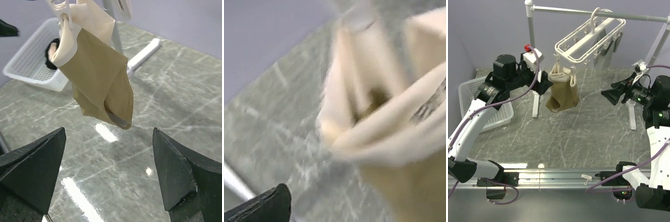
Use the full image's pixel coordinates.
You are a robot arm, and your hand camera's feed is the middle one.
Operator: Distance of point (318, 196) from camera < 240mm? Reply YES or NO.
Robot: NO
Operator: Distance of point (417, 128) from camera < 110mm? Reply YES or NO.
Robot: NO
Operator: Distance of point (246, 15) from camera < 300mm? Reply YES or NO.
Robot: NO
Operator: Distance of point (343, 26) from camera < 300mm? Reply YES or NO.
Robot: YES
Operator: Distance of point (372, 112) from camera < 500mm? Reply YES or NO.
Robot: YES
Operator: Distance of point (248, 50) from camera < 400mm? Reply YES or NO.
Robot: NO
